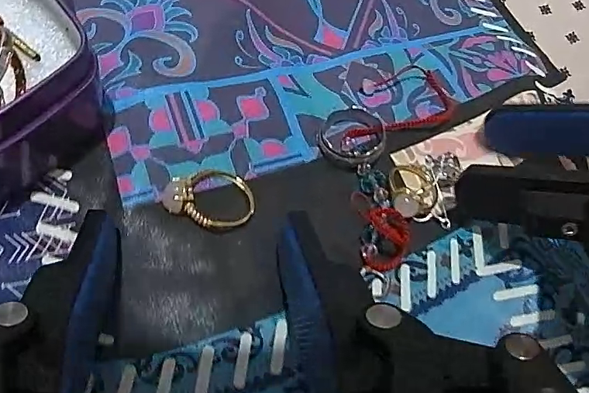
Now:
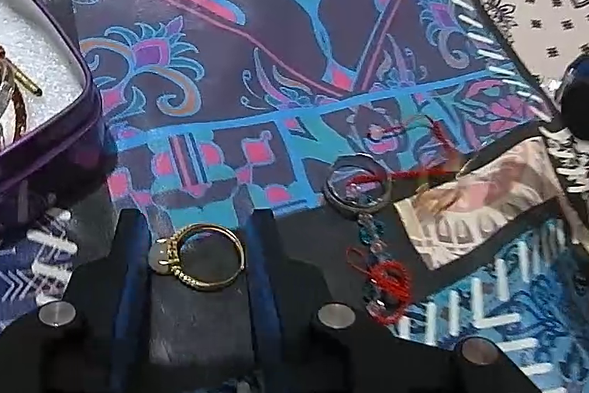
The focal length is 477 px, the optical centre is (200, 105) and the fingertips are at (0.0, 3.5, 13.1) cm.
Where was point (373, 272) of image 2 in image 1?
[372, 220]
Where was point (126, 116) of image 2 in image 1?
[123, 78]
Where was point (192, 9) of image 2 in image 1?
out of view
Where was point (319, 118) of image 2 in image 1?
[312, 76]
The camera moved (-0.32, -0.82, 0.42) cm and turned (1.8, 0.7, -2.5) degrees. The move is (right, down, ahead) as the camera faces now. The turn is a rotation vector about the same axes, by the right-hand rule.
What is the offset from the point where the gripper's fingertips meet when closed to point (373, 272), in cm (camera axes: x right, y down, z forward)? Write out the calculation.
In image 1: (372, 220)
Lens distortion: too large to triangulate
Depth: about 12.7 cm
Right of the camera: about 5.1 cm
Down from the camera: about 4.9 cm
Offset = (right, down, depth) - fingertips = (5.1, 4.9, 12.7) - (0.0, 3.5, 13.1) = (5.1, 1.4, -0.4) cm
If I closed now, would that point be between the fingertips? no
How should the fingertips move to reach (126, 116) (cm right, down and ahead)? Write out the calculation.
In image 1: (123, 78)
Lens distortion: small
With the camera's turn undone = (123, 78) rotated by (-1.8, -0.7, 2.5) degrees = (118, 90)
Shift in y = 90 - 116 = -26 px
Pixels from centre = 90 - 105 = -15 px
Depth = (focal length * move down - pixels from centre * move ahead) / shift = (477 * (-0.82) - (-15) * 0.42) / (-26) = (-391.14 - (-6.3)) / (-26) = -384.84 / (-26) = 14.8 cm
Right of the camera = (x - centre x) * depth / focal length = (126 - 200) * 14.8 / 477 = -2.3 cm
Down from the camera = (y - centre y) * depth / focal length = (116 - 105) * 14.8 / 477 = 0.3 cm
Offset = (right, down, depth) - fingertips = (-2.3, 0.3, 14.8) - (0.0, 3.5, 13.1) = (-2.3, -3.2, 1.7) cm
If I closed now, would that point be between the fingertips? no
